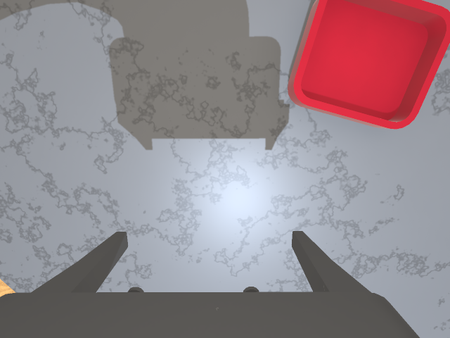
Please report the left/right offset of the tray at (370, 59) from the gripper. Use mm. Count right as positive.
132
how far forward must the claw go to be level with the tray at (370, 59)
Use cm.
9.5
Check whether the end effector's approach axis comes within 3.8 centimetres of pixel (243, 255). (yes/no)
No.
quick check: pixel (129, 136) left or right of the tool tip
left
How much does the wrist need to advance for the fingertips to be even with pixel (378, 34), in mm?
95
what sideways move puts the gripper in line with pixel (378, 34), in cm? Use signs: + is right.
13.7
